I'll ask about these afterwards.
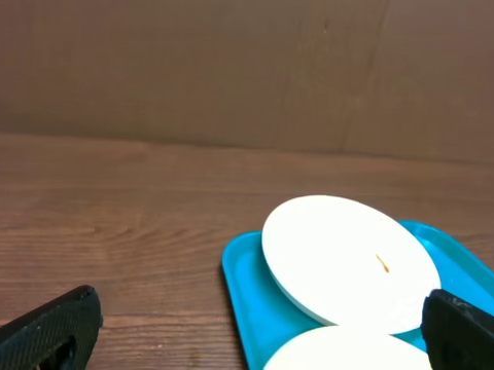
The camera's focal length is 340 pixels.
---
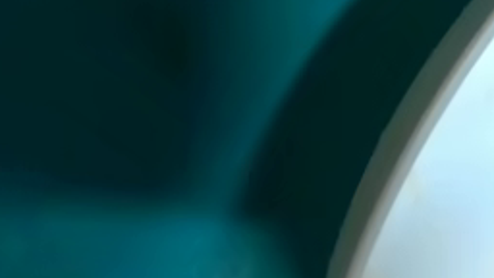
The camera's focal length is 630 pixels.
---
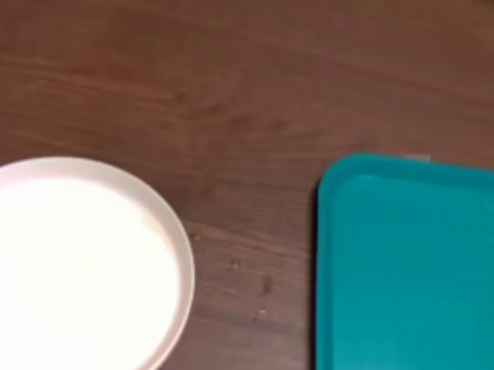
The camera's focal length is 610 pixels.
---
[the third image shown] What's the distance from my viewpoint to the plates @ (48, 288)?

Roughly 444 millimetres from the viewpoint.

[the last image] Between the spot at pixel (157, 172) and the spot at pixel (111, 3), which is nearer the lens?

Going with the spot at pixel (157, 172).

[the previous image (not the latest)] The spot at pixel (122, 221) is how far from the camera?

It's roughly 115 millimetres from the lens.

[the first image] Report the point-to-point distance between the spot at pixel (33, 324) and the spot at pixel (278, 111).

About 569 millimetres apart.

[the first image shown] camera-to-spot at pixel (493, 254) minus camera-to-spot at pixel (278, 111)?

Estimated -180 millimetres.

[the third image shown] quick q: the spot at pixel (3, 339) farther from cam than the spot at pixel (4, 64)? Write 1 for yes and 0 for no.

0

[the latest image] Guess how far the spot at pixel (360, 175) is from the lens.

It's roughly 540 millimetres from the lens.

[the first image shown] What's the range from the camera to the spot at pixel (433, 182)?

Somewhere near 606 millimetres.

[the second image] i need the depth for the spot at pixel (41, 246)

That's 115 millimetres.

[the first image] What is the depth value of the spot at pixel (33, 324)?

Approximately 71 millimetres.

